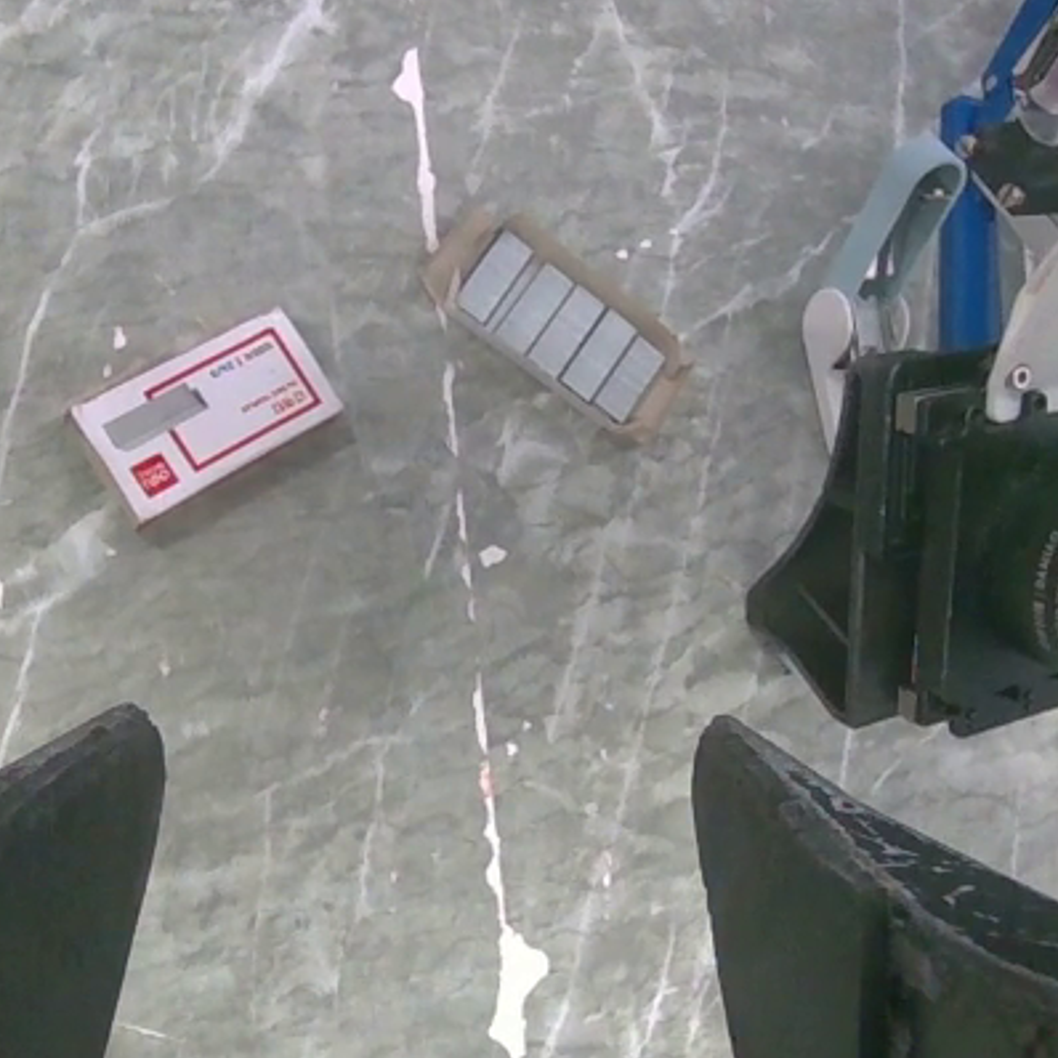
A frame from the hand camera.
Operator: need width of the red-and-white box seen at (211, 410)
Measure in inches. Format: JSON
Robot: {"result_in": 1.4}
